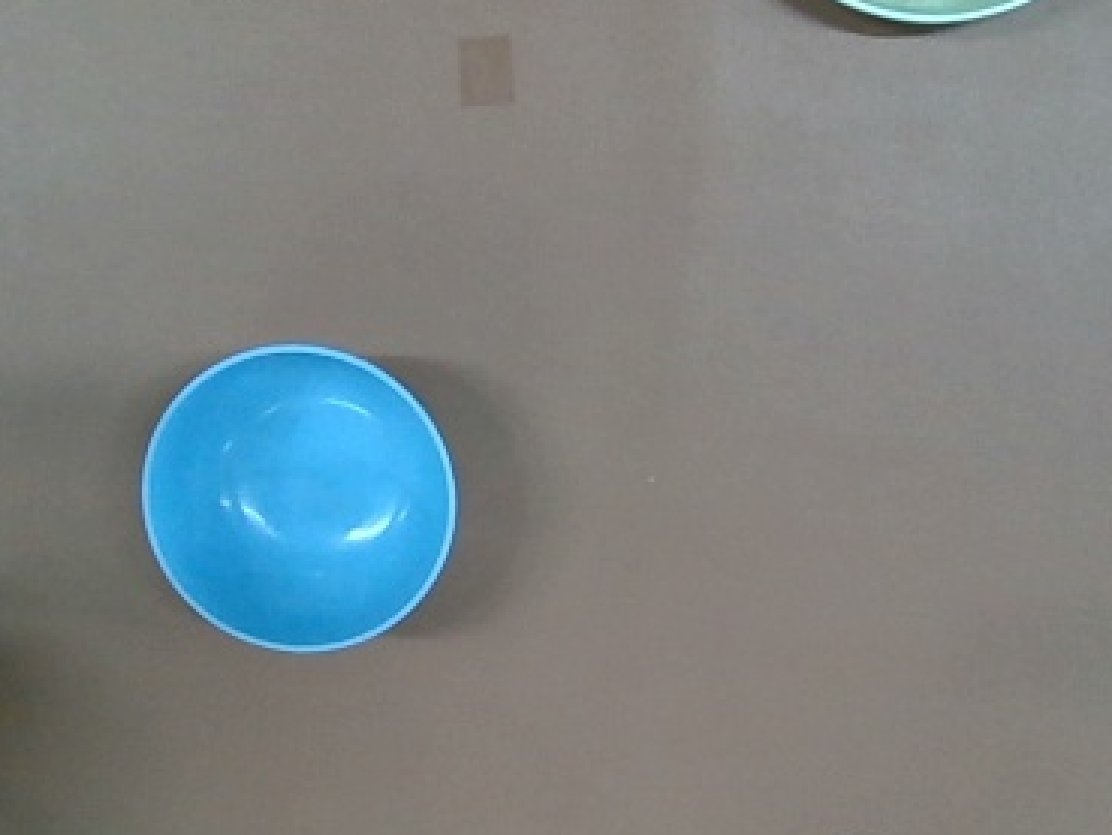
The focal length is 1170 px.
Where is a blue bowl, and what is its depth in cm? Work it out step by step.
Location: (299, 486)
Edge pixels: (186, 385), (412, 611)
Size in the image = √((412 − 186)² + (611 − 385)²) = 320 px
True size ≈ 13.8 cm
Depth = focal length × true size ÷ size in the image = 1170 × 13.8 ÷ 320 = 50.5 cm
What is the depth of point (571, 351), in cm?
54.4
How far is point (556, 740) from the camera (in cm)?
57.5
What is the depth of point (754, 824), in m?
0.581
